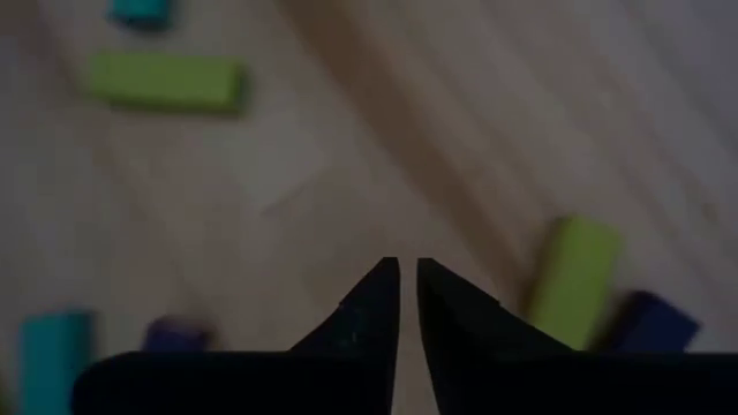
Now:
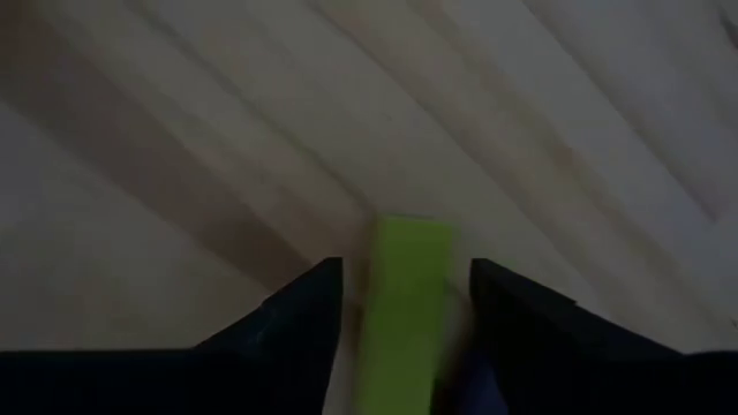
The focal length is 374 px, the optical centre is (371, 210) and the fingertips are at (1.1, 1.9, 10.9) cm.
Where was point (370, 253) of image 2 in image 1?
[551, 246]
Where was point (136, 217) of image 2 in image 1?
[397, 181]
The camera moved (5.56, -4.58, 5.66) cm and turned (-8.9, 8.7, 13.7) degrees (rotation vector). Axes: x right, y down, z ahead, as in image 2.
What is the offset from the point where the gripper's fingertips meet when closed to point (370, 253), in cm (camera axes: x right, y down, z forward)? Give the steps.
Same point in image 1: (551, 246)
Lens distortion: small
Without the rotation = (551, 246) rotated by (8.9, -8.7, -13.7) degrees = (483, 153)
Parallax in x = 483 - 370 = 113 px
Pixels from centre = 483 - 371 = 112 px
Depth = (focal length * move right - pixels from centre * move ahead) / parallax = (374 * 5.56 - 112 * 5.66) / 113 = (2079.44 - 633.92) / 113 = 1445.52 / 113 = 12.8 cm
Right of the camera = (x - centre x) * depth / focal length = (370 - 371) * 12.8 / 374 = 0.0 cm
Down from the camera = (y - centre y) * depth / focal length = (253 - 210) * 12.8 / 374 = 1.5 cm
From the fingertips = (right, down, depth) - fingertips = (0.0, 1.5, 12.8) - (1.1, 1.9, 10.9) = (-1.1, -0.4, 1.9) cm
Is that point where the fingertips would close? no
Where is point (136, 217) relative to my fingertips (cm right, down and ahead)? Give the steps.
Same point in image 1: (397, 181)
Lens distortion: small
Without the rotation = (397, 181) rotated by (8.9, -8.7, -13.7) degrees = (326, 123)
Parallax in x = 326 - 136 = 190 px
Pixels from centre = 326 - 371 = -45 px
Depth = (focal length * move right - pixels from centre * move ahead) / parallax = (374 * 5.56 - (-45) * 5.66) / 190 = (2079.44 - (-254.7)) / 190 = 2334.14 / 190 = 12.3 cm
Right of the camera = (x - centre x) * depth / focal length = (136 - 371) * 12.3 / 374 = -7.7 cm
Down from the camera = (y - centre y) * depth / focal length = (217 - 210) * 12.3 / 374 = 0.2 cm
From the fingertips = (right, down, depth) - fingertips = (-7.7, 0.2, 12.3) - (1.1, 1.9, 10.9) = (-8.8, -1.7, 1.4) cm
Is that point where the fingertips would close? no
